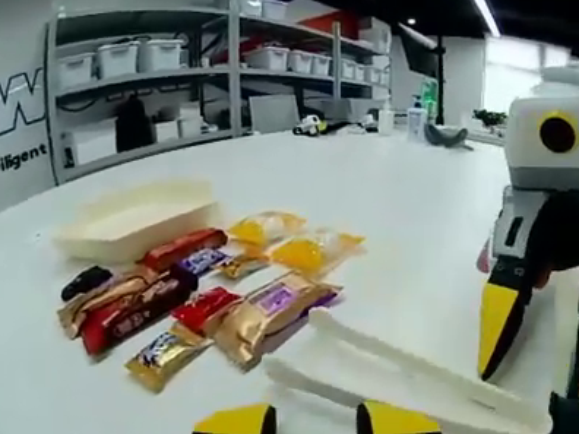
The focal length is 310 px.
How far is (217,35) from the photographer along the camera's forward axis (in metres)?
2.76

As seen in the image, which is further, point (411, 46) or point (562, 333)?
point (411, 46)

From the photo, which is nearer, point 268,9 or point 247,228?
point 247,228

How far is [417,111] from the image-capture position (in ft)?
3.69

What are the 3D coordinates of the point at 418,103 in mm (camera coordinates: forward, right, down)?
(1147, 518, -494)

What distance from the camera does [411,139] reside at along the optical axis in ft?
3.78

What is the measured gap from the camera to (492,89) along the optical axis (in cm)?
381.0

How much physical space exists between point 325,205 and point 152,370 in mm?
294

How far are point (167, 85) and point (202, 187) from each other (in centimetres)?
268.1

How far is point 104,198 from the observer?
386 mm

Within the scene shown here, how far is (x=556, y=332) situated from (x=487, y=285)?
8.8cm

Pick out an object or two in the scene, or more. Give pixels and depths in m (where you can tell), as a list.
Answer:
- metal shelving rack [214,73]: 2.352 m
- wide white bench [2,402]
- cream shallow tray [133,217]: 0.378 m

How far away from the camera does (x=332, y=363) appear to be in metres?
0.15

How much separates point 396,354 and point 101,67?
2.34 meters

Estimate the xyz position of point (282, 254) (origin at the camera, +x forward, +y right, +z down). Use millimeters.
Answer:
(251, -5, 31)

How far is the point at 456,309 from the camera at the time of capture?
0.18 metres

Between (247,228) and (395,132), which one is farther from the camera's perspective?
(395,132)

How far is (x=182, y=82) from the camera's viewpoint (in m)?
2.58
